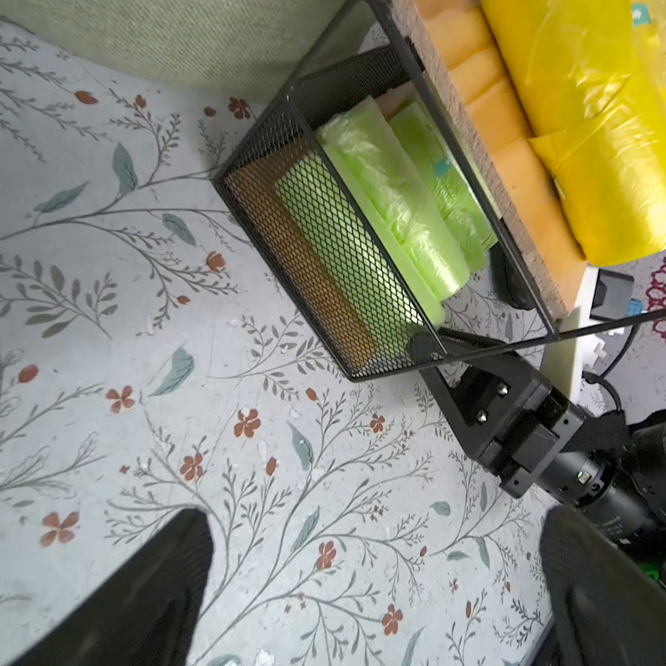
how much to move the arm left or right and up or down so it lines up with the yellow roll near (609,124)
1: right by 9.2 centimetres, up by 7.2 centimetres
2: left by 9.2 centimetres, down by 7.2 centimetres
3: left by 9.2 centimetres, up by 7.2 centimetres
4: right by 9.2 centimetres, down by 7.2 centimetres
1
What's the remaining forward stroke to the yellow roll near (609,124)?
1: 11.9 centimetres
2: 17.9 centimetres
1
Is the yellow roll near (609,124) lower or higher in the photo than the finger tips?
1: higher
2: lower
1
